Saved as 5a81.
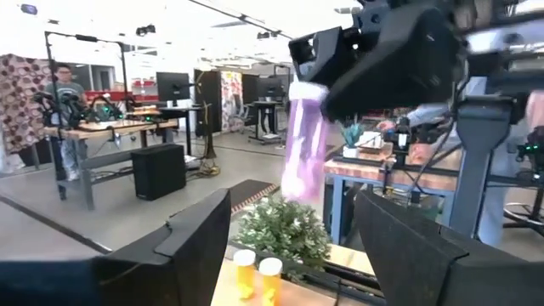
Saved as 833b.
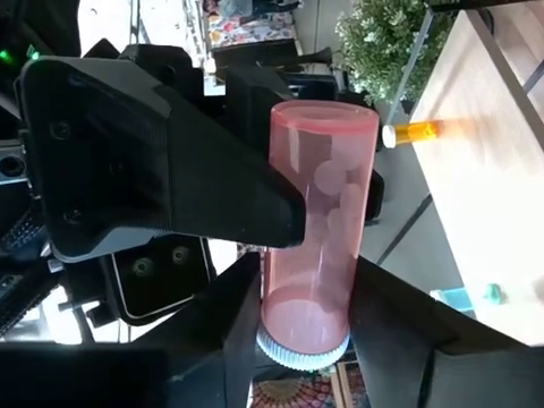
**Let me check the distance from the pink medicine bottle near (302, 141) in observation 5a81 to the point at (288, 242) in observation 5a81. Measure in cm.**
41.2 centimetres.

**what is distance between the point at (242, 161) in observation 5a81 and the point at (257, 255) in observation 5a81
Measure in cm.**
437.3 centimetres.

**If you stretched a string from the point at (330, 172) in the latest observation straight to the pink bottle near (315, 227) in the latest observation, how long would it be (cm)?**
1.4 centimetres.

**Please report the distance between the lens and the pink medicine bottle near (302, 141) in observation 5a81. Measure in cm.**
10.8 centimetres.

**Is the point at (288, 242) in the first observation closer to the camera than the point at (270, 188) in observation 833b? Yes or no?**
No.

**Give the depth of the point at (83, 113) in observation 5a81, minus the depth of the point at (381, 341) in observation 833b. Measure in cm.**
292.3 centimetres.

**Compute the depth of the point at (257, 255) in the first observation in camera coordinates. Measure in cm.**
48.1 centimetres.

